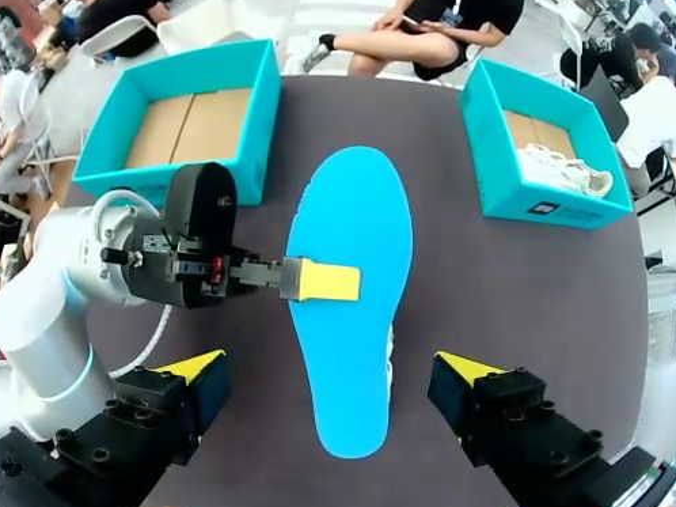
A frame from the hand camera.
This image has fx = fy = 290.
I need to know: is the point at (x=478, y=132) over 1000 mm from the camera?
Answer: nope
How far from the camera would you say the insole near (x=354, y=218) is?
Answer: around 201 mm
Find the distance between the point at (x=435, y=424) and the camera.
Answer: around 403 mm
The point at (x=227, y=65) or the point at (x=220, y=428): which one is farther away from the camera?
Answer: the point at (x=227, y=65)
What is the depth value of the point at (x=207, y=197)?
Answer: around 192 mm
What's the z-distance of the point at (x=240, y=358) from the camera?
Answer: around 426 mm
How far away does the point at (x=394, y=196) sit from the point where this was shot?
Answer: around 204 mm
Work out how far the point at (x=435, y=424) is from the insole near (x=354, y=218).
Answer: around 404 mm
